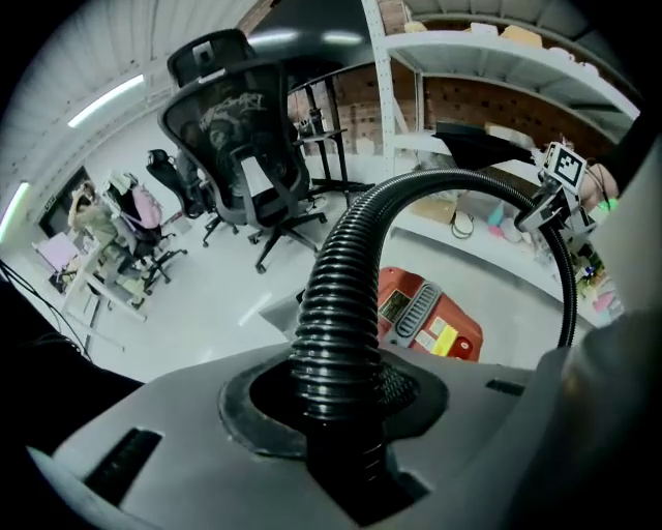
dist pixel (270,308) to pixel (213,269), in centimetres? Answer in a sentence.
distance from pixel (270,308) to pixel (213,269) is roughly 117.6 centimetres
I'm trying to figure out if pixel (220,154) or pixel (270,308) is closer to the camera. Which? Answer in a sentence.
Comparing how far pixel (220,154) and pixel (270,308) are from the camera, the nearer is pixel (270,308).
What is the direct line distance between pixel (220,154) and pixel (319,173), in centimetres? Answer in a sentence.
Pixel (220,154) and pixel (319,173) sit about 141.5 centimetres from each other.
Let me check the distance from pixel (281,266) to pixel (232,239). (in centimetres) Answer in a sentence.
Pixel (281,266) and pixel (232,239) are 79.3 centimetres apart.
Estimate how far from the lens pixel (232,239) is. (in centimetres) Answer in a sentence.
Seen from the camera, pixel (232,239) lies at a depth of 138.1 centimetres.
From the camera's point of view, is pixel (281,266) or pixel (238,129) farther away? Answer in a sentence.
In terms of distance to the camera, between pixel (238,129) and pixel (281,266) the larger belongs to pixel (281,266).
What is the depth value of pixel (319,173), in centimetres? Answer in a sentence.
Pixel (319,173) is at a depth of 172.2 centimetres.
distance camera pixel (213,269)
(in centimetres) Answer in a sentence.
The camera is separated from pixel (213,269) by 114.4 centimetres.
